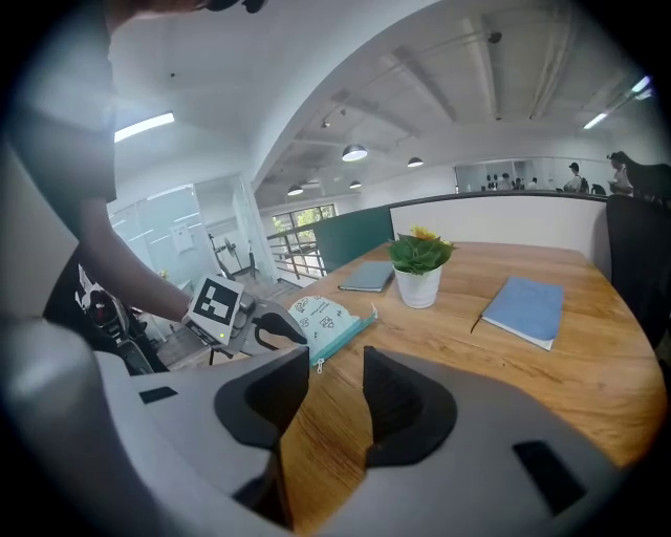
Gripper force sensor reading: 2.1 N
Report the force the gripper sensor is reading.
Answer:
The gripper force sensor reads 2.1 N.
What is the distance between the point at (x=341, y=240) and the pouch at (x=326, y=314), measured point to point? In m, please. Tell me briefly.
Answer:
Roughly 0.916 m.
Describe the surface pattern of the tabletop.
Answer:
The tabletop has a brown wood-grain pattern.
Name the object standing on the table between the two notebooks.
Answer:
A potted plant
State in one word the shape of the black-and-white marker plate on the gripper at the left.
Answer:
Square
